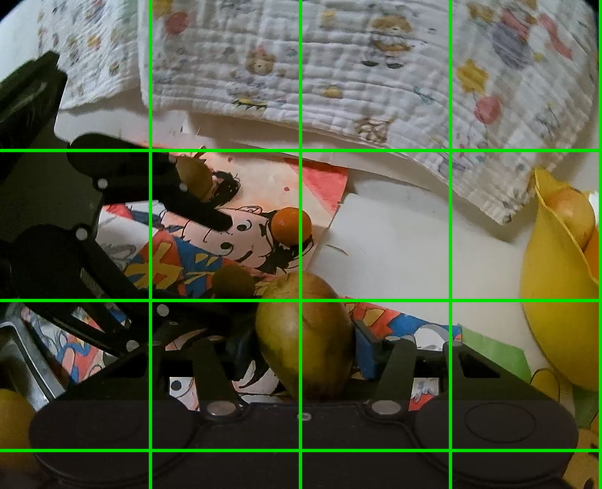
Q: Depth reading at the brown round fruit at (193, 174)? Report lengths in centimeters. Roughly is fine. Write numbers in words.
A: twenty-six centimetres
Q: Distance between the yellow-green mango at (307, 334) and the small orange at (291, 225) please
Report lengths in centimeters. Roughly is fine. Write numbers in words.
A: thirteen centimetres
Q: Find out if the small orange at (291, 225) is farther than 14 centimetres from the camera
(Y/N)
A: Y
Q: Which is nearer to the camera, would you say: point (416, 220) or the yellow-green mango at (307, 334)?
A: the yellow-green mango at (307, 334)
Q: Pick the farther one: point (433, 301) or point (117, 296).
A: point (433, 301)
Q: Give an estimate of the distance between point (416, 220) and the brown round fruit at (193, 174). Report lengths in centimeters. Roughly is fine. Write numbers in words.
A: twenty-three centimetres
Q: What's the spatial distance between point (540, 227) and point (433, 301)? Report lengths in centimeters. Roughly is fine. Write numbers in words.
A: eleven centimetres
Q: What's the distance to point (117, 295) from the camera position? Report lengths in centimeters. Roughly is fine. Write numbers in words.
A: twelve centimetres
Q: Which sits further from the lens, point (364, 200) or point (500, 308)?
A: point (364, 200)
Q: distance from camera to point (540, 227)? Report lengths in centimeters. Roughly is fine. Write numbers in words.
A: sixteen centimetres
